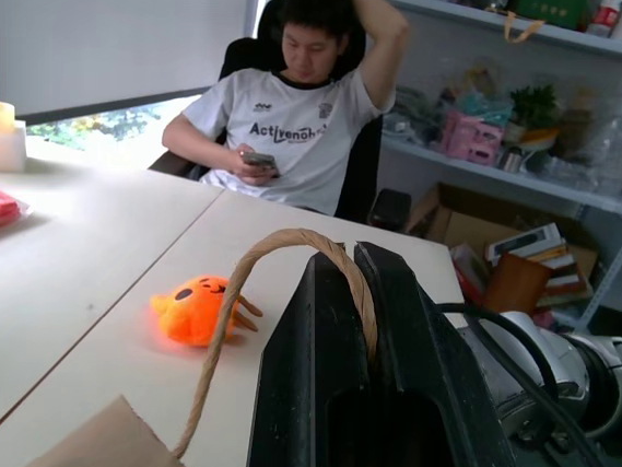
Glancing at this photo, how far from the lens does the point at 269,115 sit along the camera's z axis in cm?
109.4

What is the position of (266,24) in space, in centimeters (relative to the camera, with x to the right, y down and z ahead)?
(-12.5, -58.6, 120.0)

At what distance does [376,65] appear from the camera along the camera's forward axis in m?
1.044

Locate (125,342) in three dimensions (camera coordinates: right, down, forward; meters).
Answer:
(-0.164, 0.097, 0.378)

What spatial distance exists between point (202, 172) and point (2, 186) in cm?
55.4

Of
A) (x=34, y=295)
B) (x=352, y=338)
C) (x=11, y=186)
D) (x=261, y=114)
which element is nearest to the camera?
(x=352, y=338)

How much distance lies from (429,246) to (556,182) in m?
1.019

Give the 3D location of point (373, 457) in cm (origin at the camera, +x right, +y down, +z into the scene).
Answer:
(0.9, 3.3, 6.4)

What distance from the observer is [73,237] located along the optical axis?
1.656 feet

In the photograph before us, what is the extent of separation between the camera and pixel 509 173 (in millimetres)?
1493

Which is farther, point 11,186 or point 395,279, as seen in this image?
point 11,186

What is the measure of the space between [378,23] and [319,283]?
1047mm

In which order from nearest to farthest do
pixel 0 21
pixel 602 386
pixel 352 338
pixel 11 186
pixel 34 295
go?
pixel 352 338, pixel 602 386, pixel 34 295, pixel 11 186, pixel 0 21

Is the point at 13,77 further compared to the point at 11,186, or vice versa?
the point at 13,77

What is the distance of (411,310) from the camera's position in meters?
0.071

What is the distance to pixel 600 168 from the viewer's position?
1.444 m

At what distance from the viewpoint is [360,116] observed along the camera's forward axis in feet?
3.788

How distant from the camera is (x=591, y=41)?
4.088 feet

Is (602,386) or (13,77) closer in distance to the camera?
(602,386)

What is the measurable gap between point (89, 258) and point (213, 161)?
0.625m

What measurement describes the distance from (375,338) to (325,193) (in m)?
1.117

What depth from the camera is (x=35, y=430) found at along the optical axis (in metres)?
0.291

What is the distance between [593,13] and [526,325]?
1.438 meters
